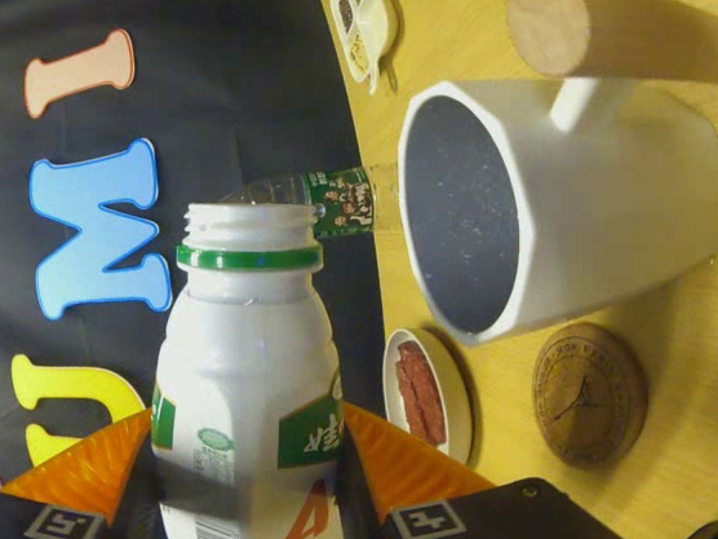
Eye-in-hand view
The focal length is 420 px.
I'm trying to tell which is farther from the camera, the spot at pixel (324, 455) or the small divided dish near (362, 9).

small divided dish near (362, 9)

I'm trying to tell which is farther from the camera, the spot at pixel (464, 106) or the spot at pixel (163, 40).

spot at pixel (163, 40)

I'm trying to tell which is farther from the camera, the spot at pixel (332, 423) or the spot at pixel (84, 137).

spot at pixel (84, 137)

